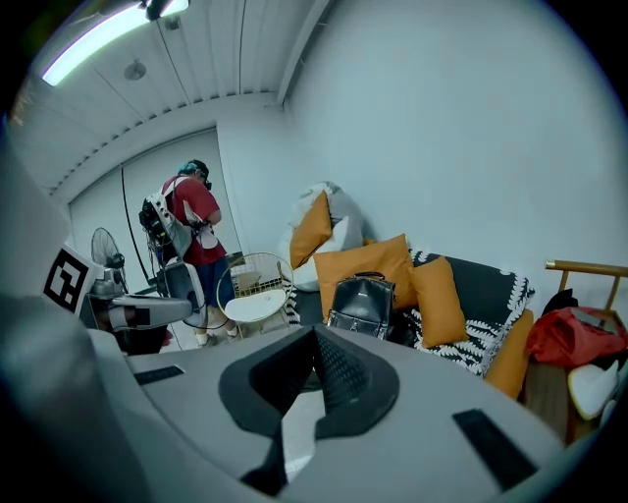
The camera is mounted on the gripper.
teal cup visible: NO
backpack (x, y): x=362, y=306
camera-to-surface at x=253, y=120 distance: 1572 millimeters
